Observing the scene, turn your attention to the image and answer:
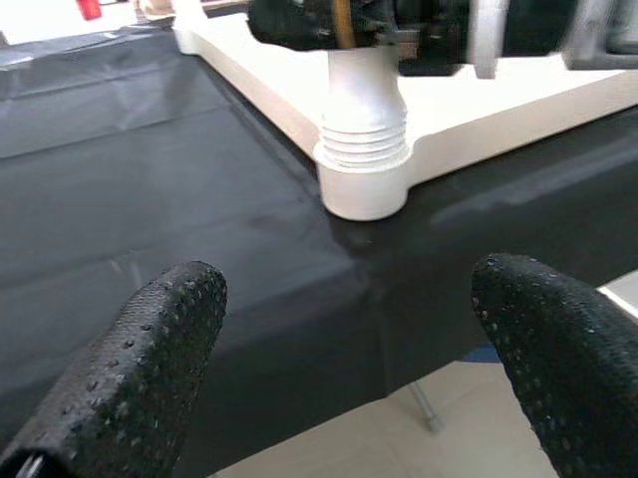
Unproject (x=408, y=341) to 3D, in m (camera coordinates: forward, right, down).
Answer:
(0.197, 0.042, 0.051)

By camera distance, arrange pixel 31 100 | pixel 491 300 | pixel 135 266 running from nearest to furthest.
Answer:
1. pixel 491 300
2. pixel 135 266
3. pixel 31 100

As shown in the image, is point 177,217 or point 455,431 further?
point 455,431

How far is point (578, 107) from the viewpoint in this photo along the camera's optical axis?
24.5 centimetres

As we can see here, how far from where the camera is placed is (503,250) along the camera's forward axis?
0.20 m

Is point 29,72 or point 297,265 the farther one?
point 29,72

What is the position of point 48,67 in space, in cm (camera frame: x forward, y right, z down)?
(54.0, -37.1, -23.0)

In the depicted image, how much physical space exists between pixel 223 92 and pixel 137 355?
0.38 m

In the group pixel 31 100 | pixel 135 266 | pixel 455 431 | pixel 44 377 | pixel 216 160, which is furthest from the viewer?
pixel 455 431

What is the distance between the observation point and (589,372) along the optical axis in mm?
62

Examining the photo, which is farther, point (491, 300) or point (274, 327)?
point (274, 327)

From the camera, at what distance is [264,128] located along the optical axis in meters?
0.32

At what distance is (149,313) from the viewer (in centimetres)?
7.1

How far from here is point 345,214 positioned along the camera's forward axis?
0.21 m

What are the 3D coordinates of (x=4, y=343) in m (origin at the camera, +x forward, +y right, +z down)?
(0.168, -0.134, 0.045)

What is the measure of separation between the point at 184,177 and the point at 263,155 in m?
0.06

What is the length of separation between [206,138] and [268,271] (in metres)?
0.17

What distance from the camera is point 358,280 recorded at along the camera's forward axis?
182 millimetres

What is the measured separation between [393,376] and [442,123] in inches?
5.37

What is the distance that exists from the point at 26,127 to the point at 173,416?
414mm

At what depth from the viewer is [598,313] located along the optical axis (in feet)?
0.22

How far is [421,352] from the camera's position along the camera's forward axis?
0.20 metres

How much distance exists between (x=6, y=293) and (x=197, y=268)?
160 millimetres
